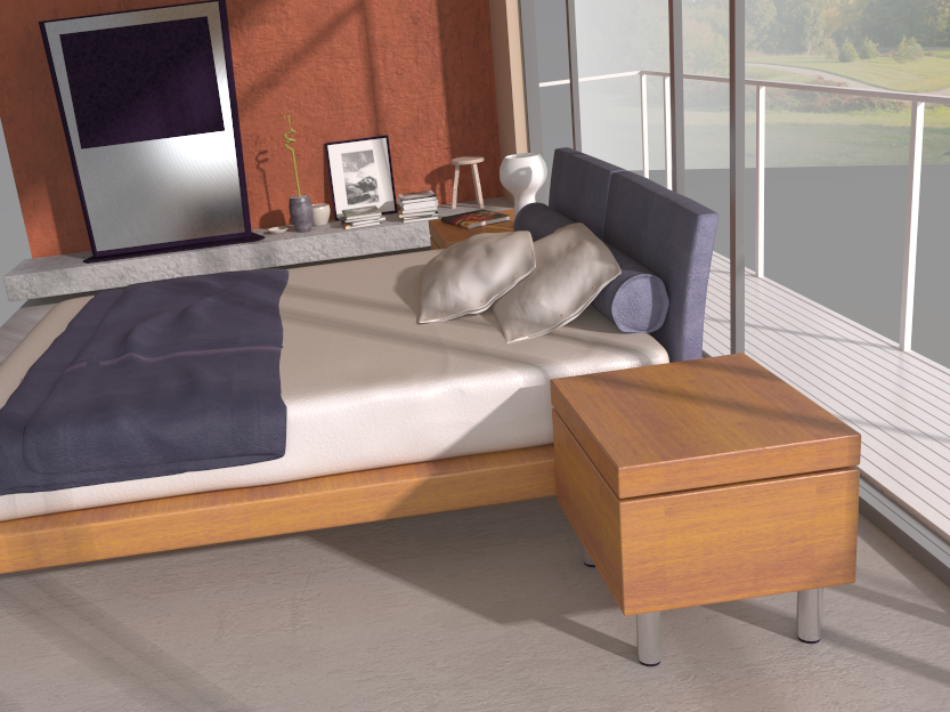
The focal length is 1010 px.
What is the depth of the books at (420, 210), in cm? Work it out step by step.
Endpoints: (399, 212), (437, 206)
True span ≈ 27.3 cm
Span in pixels = √((437 - 399)² + (212 - 206)²) = 38 px
Distance from the camera = focal length · true span / span in pixels = 1010 · 27.3 / 38 = 725.6 cm
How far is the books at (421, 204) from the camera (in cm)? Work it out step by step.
Endpoints: (398, 204), (438, 204)
True span ≈ 28.2 cm
Span in pixels = 438 - 398 = 40 px
Distance from the camera = focal length · true span / span in pixels = 1010 · 28.2 / 40 = 712.0 cm
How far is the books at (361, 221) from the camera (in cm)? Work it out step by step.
Endpoints: (343, 223), (385, 218)
True span ≈ 30.0 cm
Span in pixels = √((385 - 343)² + (223 - 218)²) = 42 px
Distance from the camera = focal length · true span / span in pixels = 1010 · 30.0 / 42 = 721.4 cm
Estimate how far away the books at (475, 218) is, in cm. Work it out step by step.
Endpoints: (441, 220), (509, 217)
True span ≈ 34.8 cm
Span in pixels = √((509 - 441)² + (220 - 217)²) = 68 px
Distance from the camera = focal length · true span / span in pixels = 1010 · 34.8 / 68 = 516.9 cm
